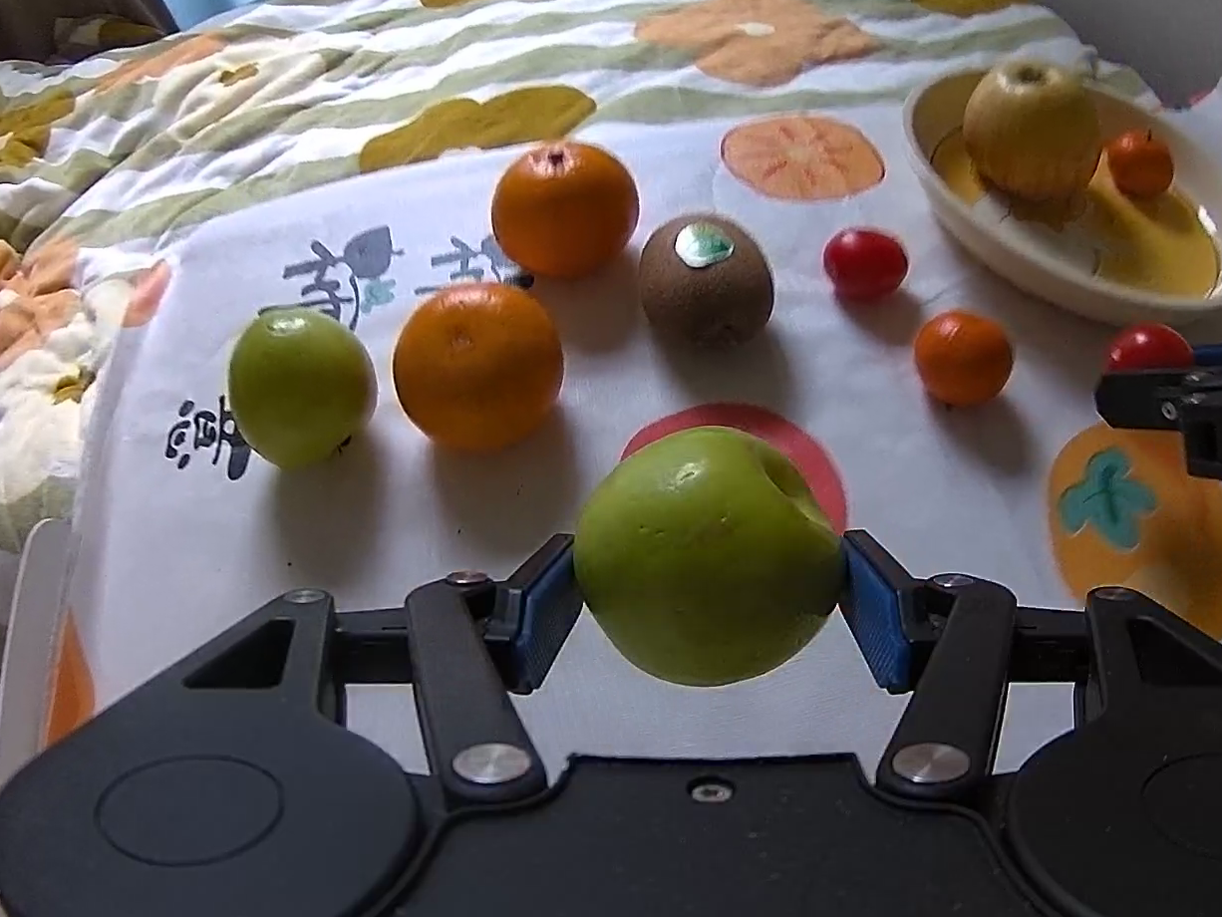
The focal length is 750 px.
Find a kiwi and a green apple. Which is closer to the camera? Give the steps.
Kiwi: at (705, 281), depth ≈ 25.9 cm
Green apple: at (711, 564), depth ≈ 12.1 cm
Comparison: 12.1 < 25.9
Closer: green apple
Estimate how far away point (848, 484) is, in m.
0.25
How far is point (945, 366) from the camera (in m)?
0.25
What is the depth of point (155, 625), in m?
0.20
